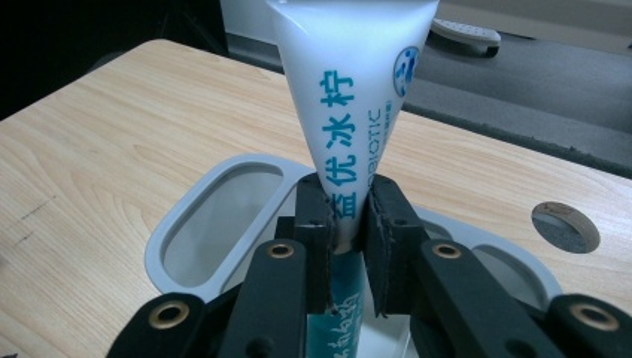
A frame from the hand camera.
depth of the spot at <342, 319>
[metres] About 0.097 metres.
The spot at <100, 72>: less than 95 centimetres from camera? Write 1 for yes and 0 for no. 1
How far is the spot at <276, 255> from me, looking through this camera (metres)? About 0.069 metres.
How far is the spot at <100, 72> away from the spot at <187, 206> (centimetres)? About 38.7 centimetres.
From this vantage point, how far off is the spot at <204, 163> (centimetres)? About 31.2 centimetres.
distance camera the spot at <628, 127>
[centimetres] About 124.1 centimetres.
